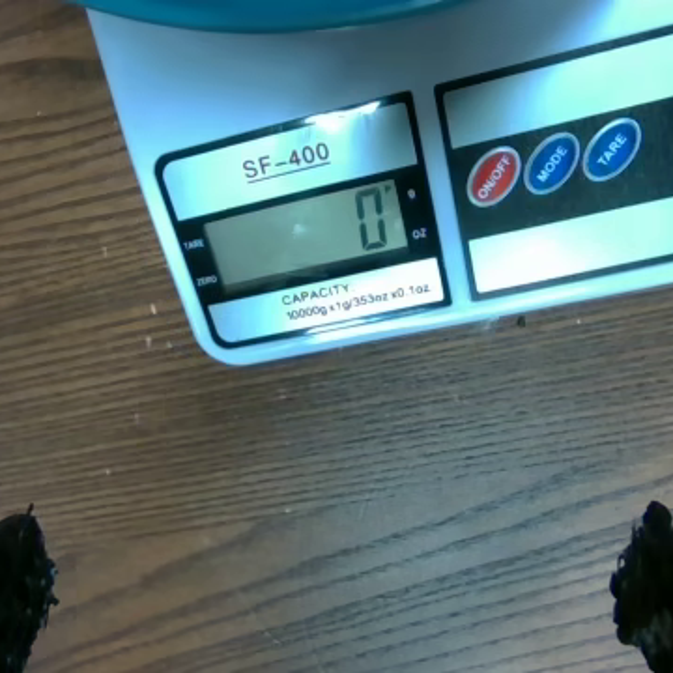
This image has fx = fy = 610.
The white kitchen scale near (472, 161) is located 101 mm from the end effector's fingertips.
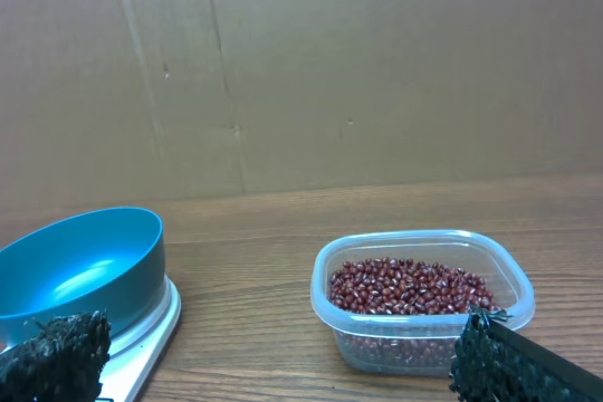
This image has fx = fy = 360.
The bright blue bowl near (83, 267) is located 380 mm from the end effector's fingertips.
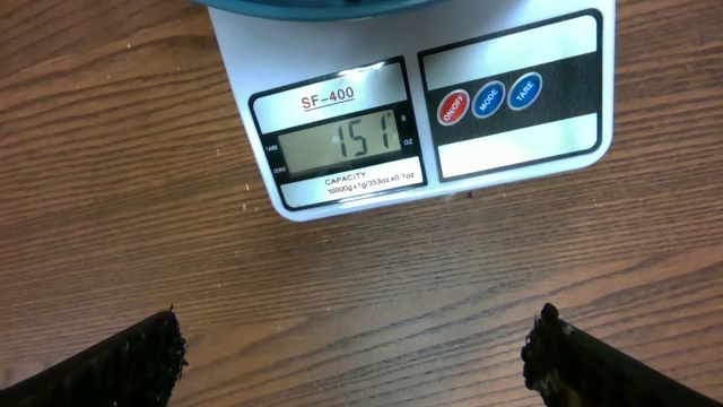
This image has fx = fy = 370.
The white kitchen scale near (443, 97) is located 101 mm from the end effector's fingertips.
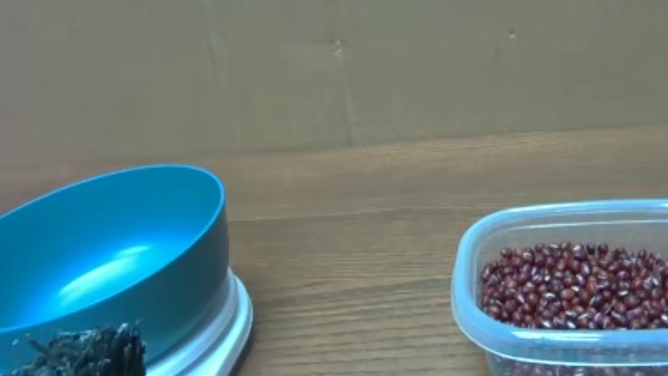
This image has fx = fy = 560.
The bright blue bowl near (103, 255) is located 380 mm from the end effector's fingertips.
